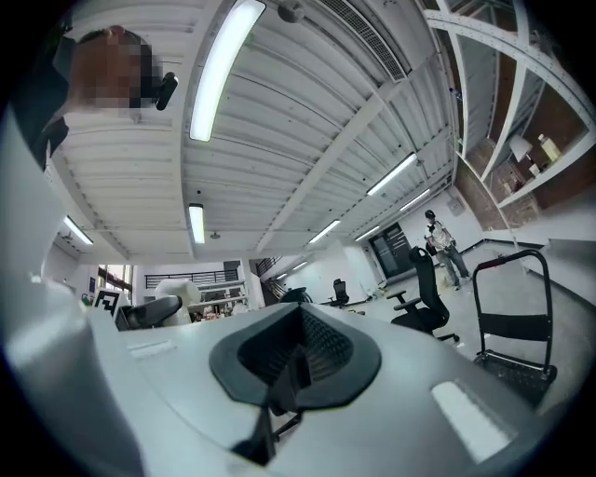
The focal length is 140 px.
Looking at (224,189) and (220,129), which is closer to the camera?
(220,129)

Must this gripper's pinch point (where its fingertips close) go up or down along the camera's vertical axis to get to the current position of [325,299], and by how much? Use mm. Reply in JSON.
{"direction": "down", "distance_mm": 2461}

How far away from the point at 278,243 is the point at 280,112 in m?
3.63

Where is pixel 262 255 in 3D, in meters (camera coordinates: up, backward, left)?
(-0.669, -4.355, 1.329)

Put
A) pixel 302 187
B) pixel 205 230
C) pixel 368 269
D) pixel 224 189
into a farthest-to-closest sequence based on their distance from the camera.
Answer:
1. pixel 368 269
2. pixel 205 230
3. pixel 302 187
4. pixel 224 189

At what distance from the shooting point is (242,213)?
2645 millimetres

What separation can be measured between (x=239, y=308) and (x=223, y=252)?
1.70m

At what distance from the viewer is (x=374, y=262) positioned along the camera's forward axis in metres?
5.36

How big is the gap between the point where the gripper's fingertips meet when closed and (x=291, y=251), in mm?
4978

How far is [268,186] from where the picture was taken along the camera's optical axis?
7.294 feet

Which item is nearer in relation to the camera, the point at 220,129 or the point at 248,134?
the point at 220,129

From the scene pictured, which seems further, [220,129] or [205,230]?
[205,230]

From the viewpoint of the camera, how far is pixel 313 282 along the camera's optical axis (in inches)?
223.36

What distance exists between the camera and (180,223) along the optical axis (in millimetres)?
2137

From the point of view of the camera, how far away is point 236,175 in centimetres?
181.2

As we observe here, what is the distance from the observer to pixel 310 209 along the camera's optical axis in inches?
127.16

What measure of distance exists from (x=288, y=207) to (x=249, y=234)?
1362mm

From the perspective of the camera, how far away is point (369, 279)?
4838 mm

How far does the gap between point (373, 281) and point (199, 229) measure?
5.58 metres

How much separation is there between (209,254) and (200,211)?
2352mm

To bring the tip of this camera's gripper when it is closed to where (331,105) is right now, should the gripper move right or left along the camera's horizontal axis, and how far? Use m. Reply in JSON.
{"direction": "right", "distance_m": 0.336}

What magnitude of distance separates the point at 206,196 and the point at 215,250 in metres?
2.14

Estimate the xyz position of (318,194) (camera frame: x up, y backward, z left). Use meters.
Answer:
(0.829, -2.798, -0.291)

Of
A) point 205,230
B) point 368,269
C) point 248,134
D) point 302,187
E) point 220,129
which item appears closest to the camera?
point 220,129

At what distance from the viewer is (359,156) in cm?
212.0

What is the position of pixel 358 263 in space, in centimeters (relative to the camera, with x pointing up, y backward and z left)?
(-105.7, -497.7, -205.4)

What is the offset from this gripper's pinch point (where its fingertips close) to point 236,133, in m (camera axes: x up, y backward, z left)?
(1.190, -1.183, 0.753)
